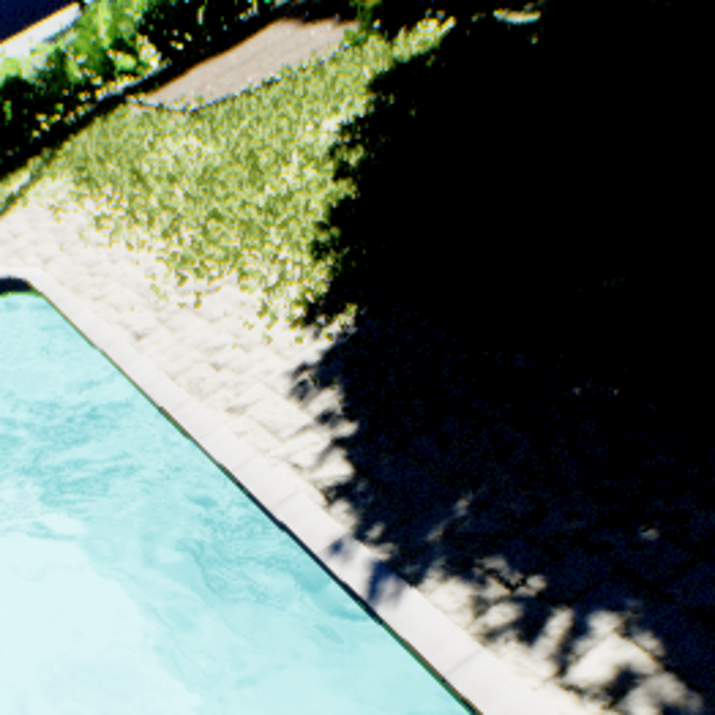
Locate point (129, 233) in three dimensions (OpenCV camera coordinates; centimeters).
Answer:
(-375, -190, 1481)

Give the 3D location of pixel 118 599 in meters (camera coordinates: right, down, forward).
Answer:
(-3.21, 3.24, 11.15)

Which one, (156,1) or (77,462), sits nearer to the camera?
(77,462)

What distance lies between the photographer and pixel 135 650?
33.0 feet

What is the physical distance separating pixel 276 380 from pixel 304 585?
2167 mm

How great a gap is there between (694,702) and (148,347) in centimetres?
799

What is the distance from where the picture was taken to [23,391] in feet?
56.1

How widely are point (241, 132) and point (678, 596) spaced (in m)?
13.9

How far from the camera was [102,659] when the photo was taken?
10.1m

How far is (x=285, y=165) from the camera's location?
48.9 ft

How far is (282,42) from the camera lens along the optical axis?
892 inches

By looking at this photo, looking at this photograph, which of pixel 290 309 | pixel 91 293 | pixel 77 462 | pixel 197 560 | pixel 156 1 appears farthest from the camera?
pixel 156 1

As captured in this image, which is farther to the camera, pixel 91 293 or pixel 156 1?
pixel 156 1

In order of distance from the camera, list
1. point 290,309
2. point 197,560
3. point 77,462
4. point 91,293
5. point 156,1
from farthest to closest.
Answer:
point 156,1 > point 77,462 > point 91,293 > point 197,560 > point 290,309

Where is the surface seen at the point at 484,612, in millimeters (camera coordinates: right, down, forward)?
(836, 1684, 5602)

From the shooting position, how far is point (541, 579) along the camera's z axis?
5699mm

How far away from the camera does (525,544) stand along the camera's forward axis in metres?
6.03

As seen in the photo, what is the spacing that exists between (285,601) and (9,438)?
32.4 ft

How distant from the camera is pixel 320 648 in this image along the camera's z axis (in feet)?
29.6

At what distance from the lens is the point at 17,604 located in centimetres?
1191

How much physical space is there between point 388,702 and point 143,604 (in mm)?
4354

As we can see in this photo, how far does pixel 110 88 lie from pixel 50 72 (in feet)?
8.04
